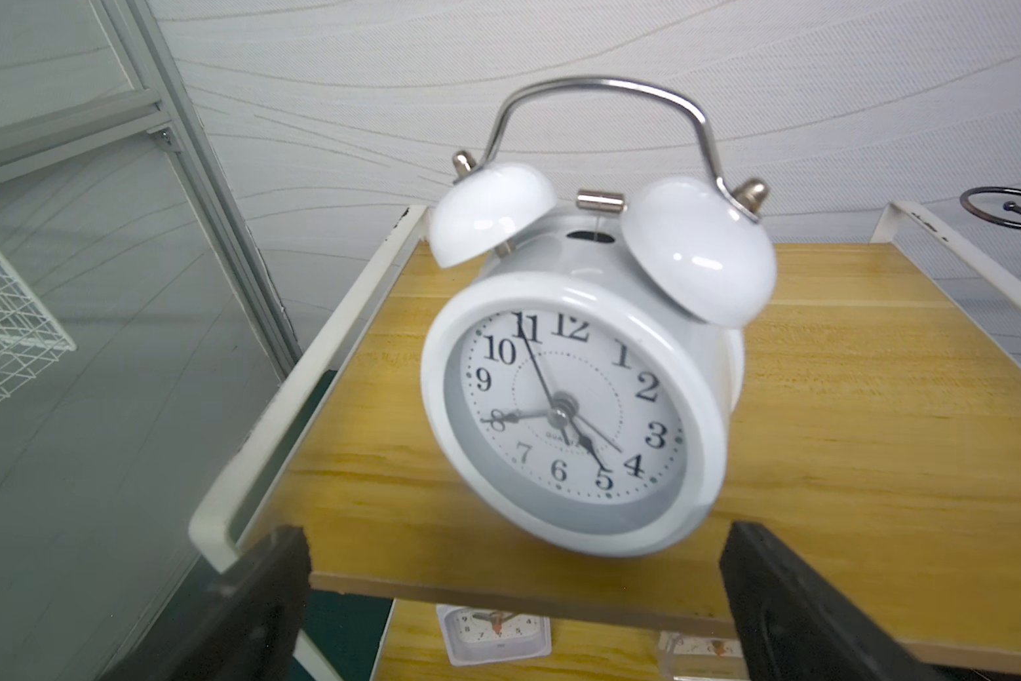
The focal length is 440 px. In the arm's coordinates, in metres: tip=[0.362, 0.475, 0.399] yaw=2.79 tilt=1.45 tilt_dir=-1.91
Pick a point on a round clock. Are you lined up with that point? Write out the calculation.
Round clock: at (584, 355)
Going straight down, the gripper lands at: (525, 643)
Gap right in the picture ~ 0.019 m
Gap up in the picture ~ 0.025 m
Picture right, in the arm's axes = (cos(yaw), sin(yaw)) = (cos(2.79), sin(2.79)) = (-0.939, 0.344)
Picture up, in the arm's axes = (-sin(yaw), cos(yaw)) = (-0.344, -0.939)
Move = gap right * picture right + gap up * picture up = 0.019 * (-0.939, 0.344) + 0.025 * (-0.344, -0.939) = (-0.026, -0.017) m
New position = tip + move = (0.362, 0.475) + (-0.026, -0.017) = (0.336, 0.458) m
Distance to move = sqrt((-0.026)**2 + (-0.017)**2) = 0.031 m
Lined up (within 0.02 m)? 0.031 >= 0.02, so no
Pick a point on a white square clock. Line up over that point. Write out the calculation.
White square clock: at (488, 636)
Going straight down, the gripper lands at: (525, 643)
Gap right in the picture ~ -0.028 m
Gap up in the picture ~ 0.056 m
Picture right, in the arm's axes = (cos(yaw), sin(yaw)) = (cos(2.79), sin(2.79)) = (-0.939, 0.344)
Picture up, in the arm's axes = (-sin(yaw), cos(yaw)) = (-0.344, -0.939)
Move = gap right * picture right + gap up * picture up = -0.028 * (-0.939, 0.344) + 0.056 * (-0.344, -0.939) = (0.007, -0.062) m
New position = tip + move = (0.362, 0.475) + (0.007, -0.062) = (0.369, 0.413) m
Distance to move = sqrt(0.007**2 + (-0.062)**2) = 0.062 m
Already lined up (within 0.02 m)? 0.062 >= 0.02, so no
